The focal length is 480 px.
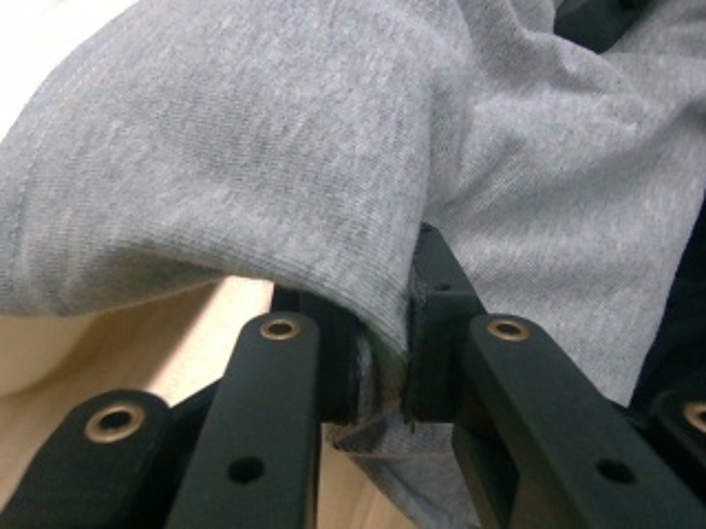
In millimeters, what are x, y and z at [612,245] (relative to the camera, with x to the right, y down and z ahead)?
(71, -5, 133)

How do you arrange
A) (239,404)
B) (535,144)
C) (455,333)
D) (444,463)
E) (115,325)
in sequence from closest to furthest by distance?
(239,404) < (455,333) < (444,463) < (535,144) < (115,325)

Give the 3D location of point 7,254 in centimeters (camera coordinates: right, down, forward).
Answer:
(-7.0, -0.2, 9.4)

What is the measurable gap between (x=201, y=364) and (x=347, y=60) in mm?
157

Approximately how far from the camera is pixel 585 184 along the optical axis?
0.443ft

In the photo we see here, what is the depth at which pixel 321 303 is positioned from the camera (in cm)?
8.7

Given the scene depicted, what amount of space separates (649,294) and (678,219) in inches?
1.31

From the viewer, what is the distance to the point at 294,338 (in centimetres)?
7.5

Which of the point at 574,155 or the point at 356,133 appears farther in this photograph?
the point at 574,155

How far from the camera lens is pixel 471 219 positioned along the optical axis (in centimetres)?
12.1

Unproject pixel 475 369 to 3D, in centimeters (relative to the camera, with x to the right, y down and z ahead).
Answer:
(1.8, 1.5, 7.1)

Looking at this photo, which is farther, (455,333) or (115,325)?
(115,325)

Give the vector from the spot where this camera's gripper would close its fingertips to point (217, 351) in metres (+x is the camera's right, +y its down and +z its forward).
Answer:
(-0.068, 0.038, 0.106)

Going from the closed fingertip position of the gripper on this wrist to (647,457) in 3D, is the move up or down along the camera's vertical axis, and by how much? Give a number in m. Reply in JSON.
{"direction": "down", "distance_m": 0.018}

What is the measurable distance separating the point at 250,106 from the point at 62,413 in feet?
0.569

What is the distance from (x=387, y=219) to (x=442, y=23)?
6.8 cm

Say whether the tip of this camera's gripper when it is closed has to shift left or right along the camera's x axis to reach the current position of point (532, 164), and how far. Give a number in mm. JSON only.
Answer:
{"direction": "right", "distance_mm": 42}

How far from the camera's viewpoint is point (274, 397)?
61 mm

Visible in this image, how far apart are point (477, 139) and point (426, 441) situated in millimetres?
78

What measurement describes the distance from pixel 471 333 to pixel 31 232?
86 mm

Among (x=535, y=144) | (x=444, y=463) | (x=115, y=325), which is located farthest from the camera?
(x=115, y=325)

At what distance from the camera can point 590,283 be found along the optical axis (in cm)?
12.6

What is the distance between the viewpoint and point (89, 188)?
90mm

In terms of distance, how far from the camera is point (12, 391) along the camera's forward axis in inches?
7.62

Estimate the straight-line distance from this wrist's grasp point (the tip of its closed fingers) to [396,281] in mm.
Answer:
22

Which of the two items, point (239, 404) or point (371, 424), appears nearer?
point (239, 404)

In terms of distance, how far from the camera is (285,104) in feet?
0.303
